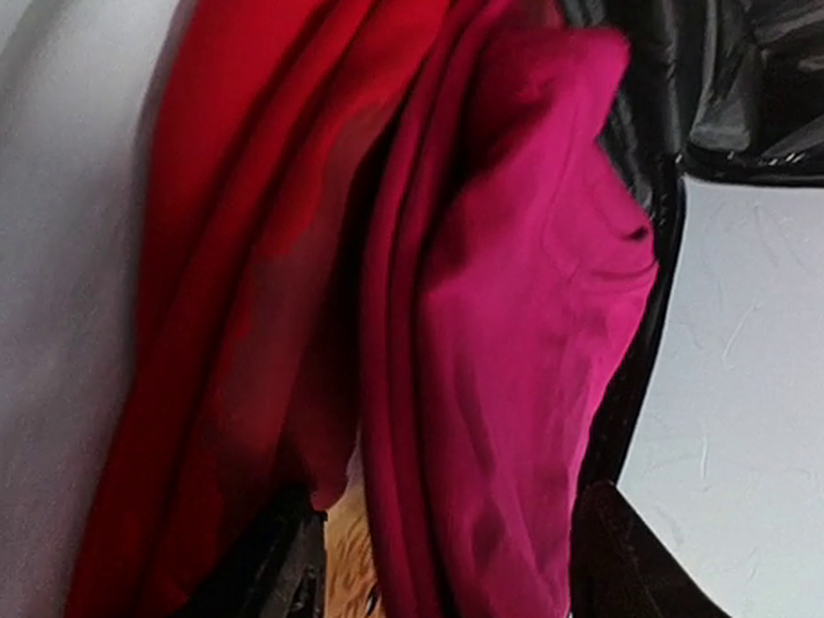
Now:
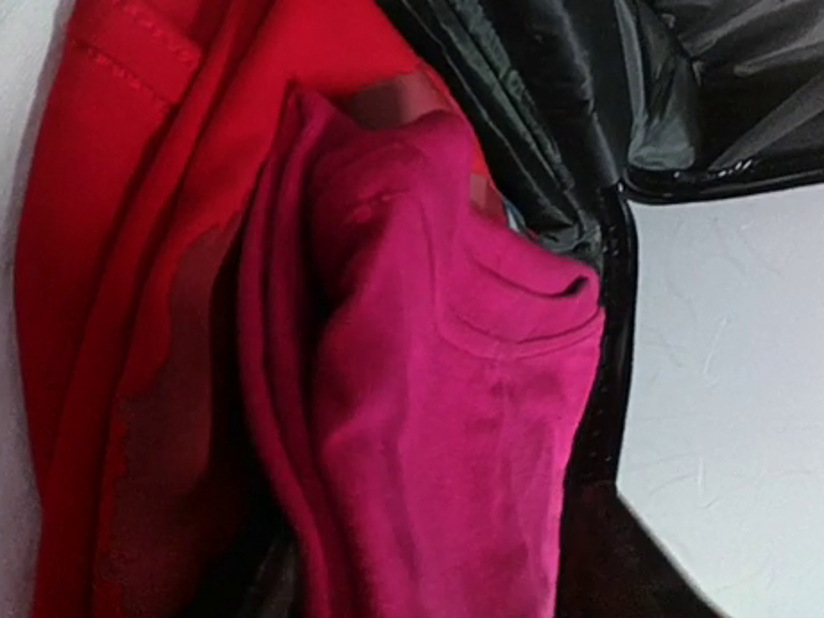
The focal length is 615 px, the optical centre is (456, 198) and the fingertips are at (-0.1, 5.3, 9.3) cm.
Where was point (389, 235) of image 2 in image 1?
[545, 120]
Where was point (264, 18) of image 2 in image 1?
out of view
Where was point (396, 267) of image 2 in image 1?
[541, 153]
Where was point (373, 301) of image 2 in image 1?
[511, 177]
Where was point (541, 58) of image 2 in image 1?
[635, 15]
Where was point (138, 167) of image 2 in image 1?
[304, 32]
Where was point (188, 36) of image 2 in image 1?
out of view
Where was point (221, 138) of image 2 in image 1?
[389, 19]
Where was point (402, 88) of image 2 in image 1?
[543, 9]
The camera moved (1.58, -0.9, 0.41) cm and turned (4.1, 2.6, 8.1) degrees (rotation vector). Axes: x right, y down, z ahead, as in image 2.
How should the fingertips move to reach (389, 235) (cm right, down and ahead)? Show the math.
In image 1: (545, 120)
Lens distortion: small
With the camera's turn undone = (545, 120) rotated by (-4.1, -2.6, -8.1) degrees = (508, 155)
Parallax in x = 508 − 389 = 119 px
Pixels from centre = 508 − 456 = 52 px
Depth = (focal length × move right − pixels from centre × move ahead) ÷ parallax = (615 × 1.58 − 52 × 0.41) ÷ 119 = (971.7 − 21.32) ÷ 119 = 950.38 ÷ 119 = 8.0 cm
Right of the camera = (x − centre x) × depth ÷ focal length = (389 − 456) × 8.0 ÷ 615 = -0.9 cm
Down from the camera = (y − centre y) × depth ÷ focal length = (235 − 198) × 8.0 ÷ 615 = 0.5 cm
From the fingertips = (right, down, depth) − fingertips = (-0.9, 0.5, 8.0) − (-0.1, 5.3, 9.3) = (-0.8, -4.8, -1.3) cm
Between the fingers? no
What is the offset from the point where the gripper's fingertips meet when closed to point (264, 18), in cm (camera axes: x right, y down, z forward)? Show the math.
In image 1: out of view, so can't triangulate
Estimated depth ≈ 8.4 cm
Right of the camera ≈ -2.8 cm
Down from the camera ≈ -2.6 cm
From the fingertips = (right, down, depth) − fingertips = (-2.8, -2.6, 8.4) − (-0.1, 5.3, 9.3) = (-2.7, -7.9, -0.9) cm
Between the fingers? no
